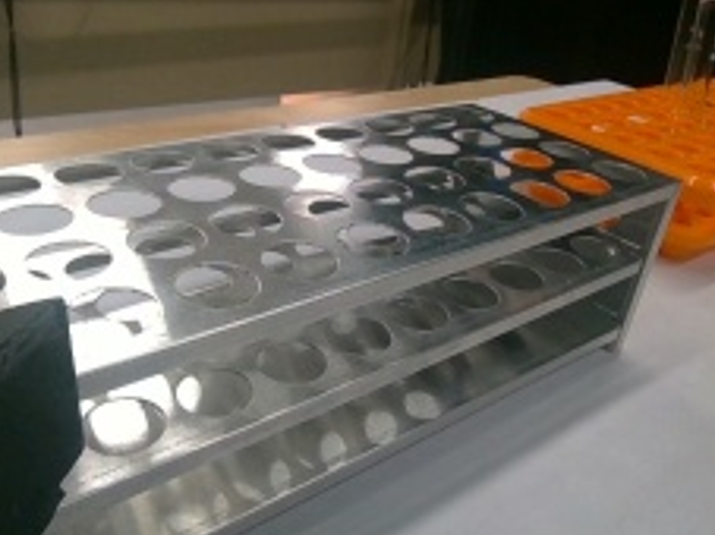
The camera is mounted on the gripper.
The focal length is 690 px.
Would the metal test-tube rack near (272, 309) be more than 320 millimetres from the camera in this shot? No.
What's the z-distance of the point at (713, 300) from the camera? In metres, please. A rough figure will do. ~0.33 metres.
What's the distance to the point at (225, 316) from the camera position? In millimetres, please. ~142 millimetres.
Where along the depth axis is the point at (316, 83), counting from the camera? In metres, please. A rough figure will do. ~1.88 metres.
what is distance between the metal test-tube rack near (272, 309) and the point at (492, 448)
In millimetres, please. ~108 millimetres.
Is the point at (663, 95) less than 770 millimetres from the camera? Yes.
